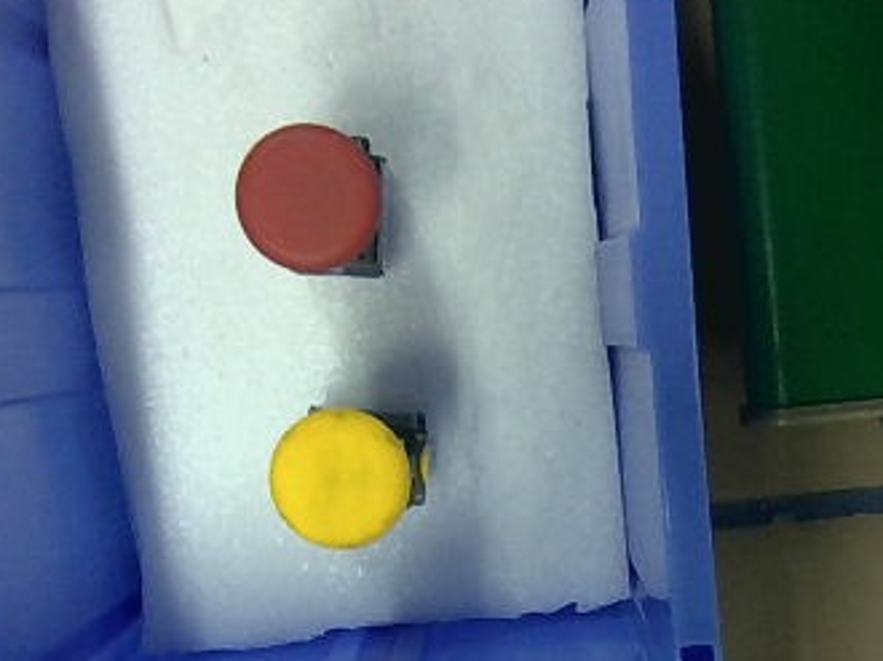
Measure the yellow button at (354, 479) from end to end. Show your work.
Actual size ~ 3.8 cm
Opposite edges: (271, 479), (410, 479)
Size in pixels = 410 - 271 = 139 px
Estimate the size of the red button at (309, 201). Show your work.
Actual size ~ 3.8 cm
Opposite edges: (309, 124), (309, 271)
Size in pixels = 271 - 124 = 147 px
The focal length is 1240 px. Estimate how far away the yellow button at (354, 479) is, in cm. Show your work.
Depth = focal length * actual size / size in pixels = 1240 * 3.8 / 139 = 33.9 cm
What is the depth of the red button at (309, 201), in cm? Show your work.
Depth = focal length * actual size / size in pixels = 1240 * 3.8 / 147 = 32.1 cm
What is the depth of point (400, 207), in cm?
40.4
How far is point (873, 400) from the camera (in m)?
0.374
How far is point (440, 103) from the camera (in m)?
0.400
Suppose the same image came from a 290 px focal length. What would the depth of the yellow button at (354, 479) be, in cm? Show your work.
Depth = focal length * actual size / size in pixels = 290 * 3.8 / 139 = 7.9 cm
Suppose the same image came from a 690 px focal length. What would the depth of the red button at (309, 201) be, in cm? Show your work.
Depth = focal length * actual size / size in pixels = 690 * 3.8 / 147 = 17.8 cm
